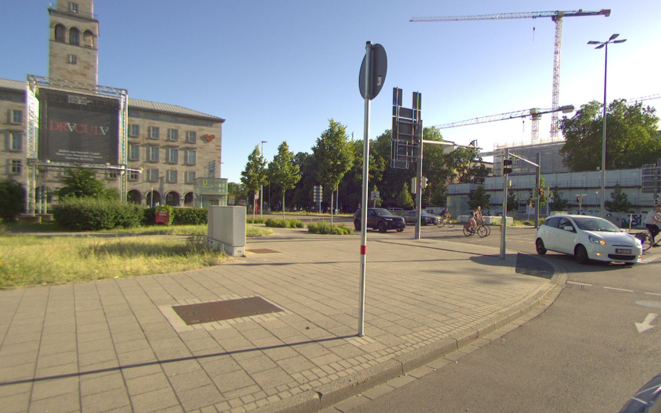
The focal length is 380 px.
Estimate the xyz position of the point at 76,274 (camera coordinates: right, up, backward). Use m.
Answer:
(-4.53, -1.17, -6.87)

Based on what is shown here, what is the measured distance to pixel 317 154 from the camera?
2257cm

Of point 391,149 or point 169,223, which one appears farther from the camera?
point 169,223

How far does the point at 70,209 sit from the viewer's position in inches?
811

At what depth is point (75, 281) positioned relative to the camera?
6.36 m

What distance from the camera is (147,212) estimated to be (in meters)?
22.7

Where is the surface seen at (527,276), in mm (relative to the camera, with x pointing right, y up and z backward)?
(4565, -1574, -8671)

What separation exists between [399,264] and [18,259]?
26.5 ft

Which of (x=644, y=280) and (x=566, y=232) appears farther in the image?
(x=566, y=232)

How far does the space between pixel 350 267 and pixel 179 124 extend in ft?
261

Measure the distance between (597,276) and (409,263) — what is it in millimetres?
4461

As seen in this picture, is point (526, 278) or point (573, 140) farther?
point (573, 140)

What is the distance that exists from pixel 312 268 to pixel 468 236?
50.1 feet

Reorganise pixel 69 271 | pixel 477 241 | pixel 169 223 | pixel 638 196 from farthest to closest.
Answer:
pixel 638 196 > pixel 169 223 > pixel 477 241 > pixel 69 271

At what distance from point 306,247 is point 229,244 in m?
3.23

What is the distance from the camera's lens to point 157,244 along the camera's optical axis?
35.4 feet

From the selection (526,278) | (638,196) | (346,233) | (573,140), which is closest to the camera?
(526,278)

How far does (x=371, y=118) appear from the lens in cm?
422

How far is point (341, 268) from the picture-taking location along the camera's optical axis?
28.1 ft

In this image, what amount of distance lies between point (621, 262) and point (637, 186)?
58.7 m

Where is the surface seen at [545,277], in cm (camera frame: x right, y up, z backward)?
(506, -161, -879)

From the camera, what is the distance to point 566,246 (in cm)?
1247

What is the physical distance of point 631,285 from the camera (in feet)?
25.9
